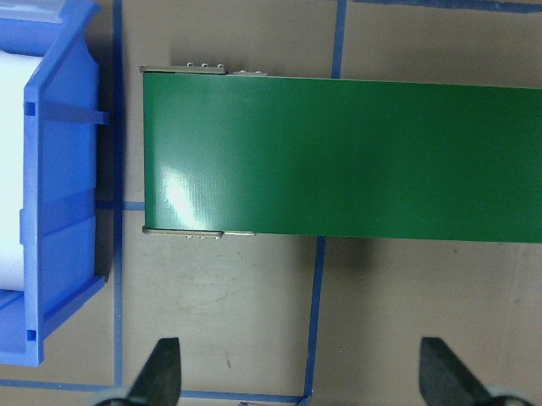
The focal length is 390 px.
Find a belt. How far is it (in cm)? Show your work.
Position in the image: (339, 151)
Edges: (339, 236), (345, 80)
Apparent size = √((345 − 339)² + (236 − 80)²) = 156 px
Real size ≈ 14.9 cm
Depth = focal length × real size ÷ apparent size = 390 × 14.9 ÷ 156 = 37.2 cm
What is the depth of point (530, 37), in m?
0.425
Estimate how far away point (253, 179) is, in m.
0.382
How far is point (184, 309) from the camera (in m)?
0.479
